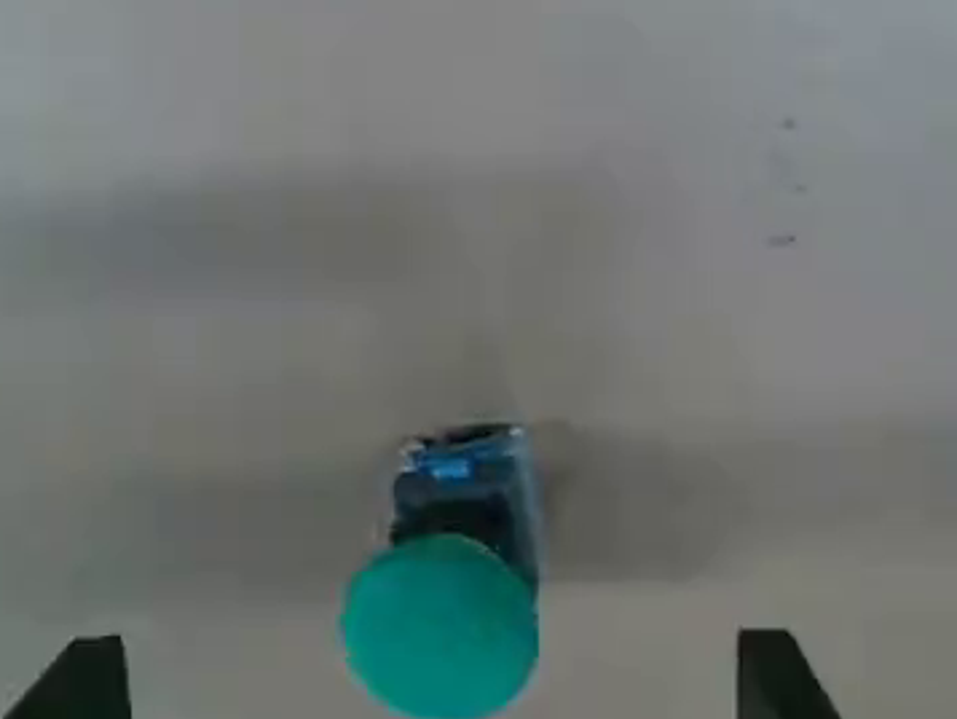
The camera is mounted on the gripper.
Q1. In this image, how far are the gripper's fingertips from the green button seen at (440, 626), in cm? Round it.
A1. Approximately 5 centimeters

